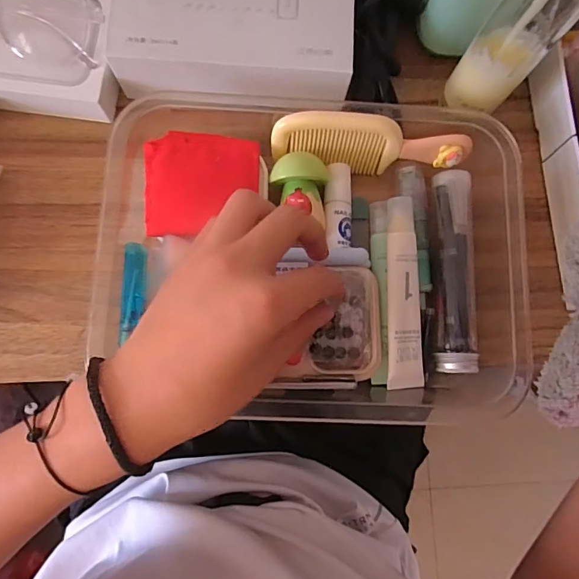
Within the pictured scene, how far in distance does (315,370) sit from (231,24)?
23.6 centimetres

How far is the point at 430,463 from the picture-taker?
3.266 ft

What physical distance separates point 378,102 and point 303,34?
7.0 centimetres

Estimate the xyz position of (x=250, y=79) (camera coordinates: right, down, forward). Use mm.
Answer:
(-26, -144, 300)

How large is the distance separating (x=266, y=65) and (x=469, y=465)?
92.4cm

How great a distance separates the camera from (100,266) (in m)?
0.265

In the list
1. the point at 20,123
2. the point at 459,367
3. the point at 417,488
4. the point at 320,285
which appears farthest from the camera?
the point at 417,488

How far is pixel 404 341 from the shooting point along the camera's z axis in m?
0.288

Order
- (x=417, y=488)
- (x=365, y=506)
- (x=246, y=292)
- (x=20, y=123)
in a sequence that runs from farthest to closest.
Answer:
(x=417, y=488)
(x=365, y=506)
(x=20, y=123)
(x=246, y=292)

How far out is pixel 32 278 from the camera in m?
0.309

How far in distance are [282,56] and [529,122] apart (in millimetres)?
200

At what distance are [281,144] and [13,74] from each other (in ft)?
0.641

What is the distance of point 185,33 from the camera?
292 mm

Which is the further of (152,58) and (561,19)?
(152,58)

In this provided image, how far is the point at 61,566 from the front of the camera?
370 mm

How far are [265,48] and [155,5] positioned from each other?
78 mm

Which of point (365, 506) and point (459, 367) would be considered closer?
point (459, 367)

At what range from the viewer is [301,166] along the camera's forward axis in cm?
29.3

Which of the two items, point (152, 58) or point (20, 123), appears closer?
point (152, 58)

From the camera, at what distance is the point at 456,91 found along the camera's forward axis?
0.318 m

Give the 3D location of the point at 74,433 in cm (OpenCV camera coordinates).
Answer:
(-10.0, 6.7, 20.7)

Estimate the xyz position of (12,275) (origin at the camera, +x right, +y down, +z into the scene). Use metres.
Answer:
(-0.193, -0.010, 0.307)

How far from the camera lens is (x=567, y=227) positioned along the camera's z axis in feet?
1.022
